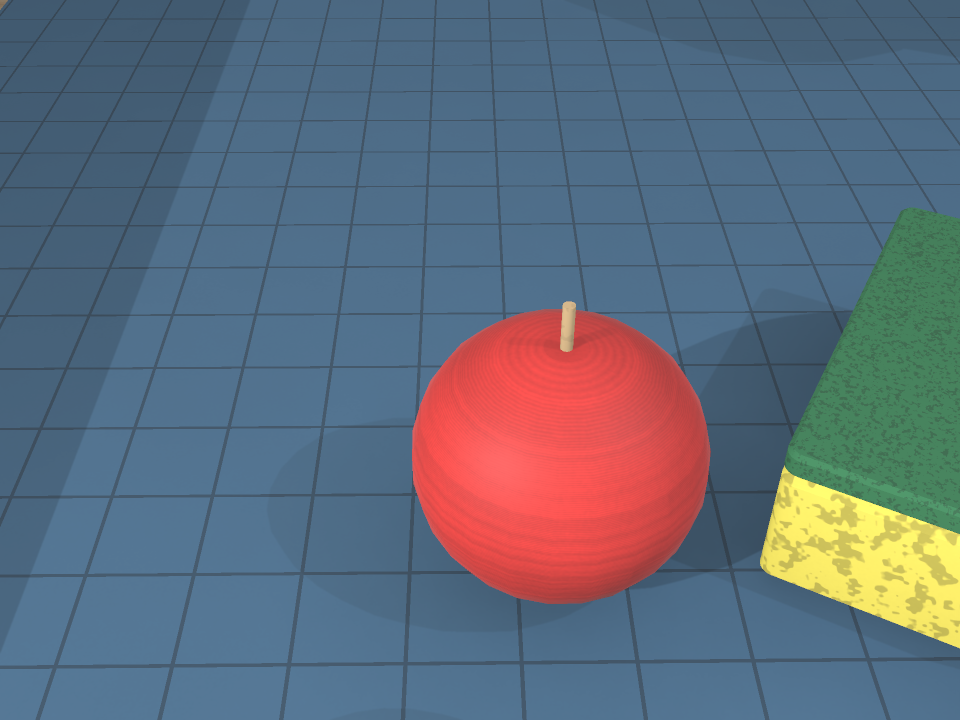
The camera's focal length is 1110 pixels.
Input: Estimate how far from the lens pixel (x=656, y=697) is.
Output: 21.9 centimetres
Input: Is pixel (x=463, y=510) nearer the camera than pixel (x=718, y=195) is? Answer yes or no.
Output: yes
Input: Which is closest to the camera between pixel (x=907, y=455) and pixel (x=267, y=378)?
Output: pixel (x=907, y=455)
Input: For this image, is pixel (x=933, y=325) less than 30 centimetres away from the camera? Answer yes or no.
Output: yes
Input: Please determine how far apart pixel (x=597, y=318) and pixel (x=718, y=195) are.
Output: 15.8 centimetres
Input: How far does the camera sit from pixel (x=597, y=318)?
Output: 22.5 centimetres
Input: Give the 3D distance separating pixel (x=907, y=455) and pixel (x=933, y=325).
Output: 4.6 centimetres
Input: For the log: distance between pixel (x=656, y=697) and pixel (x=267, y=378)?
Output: 13.3 centimetres
